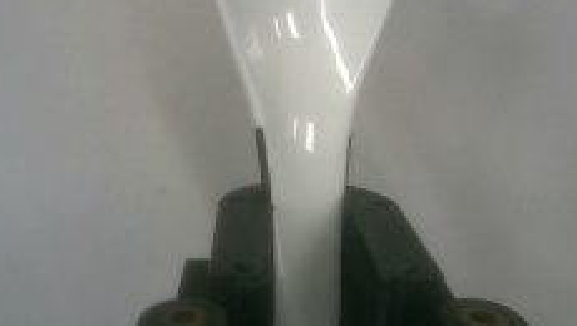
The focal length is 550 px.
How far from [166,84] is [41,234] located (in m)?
0.06

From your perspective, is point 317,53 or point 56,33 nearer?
point 317,53

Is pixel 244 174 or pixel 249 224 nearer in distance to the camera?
pixel 249 224

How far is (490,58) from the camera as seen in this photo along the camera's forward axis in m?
0.17

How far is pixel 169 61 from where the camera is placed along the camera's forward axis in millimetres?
177

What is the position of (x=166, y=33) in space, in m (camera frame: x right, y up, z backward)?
(-0.040, 0.042, -0.180)

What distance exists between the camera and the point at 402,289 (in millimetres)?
71

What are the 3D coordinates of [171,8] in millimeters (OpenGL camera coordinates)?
(-39, 51, -182)

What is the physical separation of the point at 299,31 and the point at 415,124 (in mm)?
87

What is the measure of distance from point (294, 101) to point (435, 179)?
0.09 meters

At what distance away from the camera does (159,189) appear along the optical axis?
6.54 inches

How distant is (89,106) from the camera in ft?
0.57

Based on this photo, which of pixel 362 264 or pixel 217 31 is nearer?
pixel 362 264

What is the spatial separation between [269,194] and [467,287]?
0.09 m

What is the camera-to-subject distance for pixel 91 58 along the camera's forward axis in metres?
0.18

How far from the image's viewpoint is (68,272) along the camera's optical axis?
16.1 centimetres

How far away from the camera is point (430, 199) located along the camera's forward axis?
0.16 meters
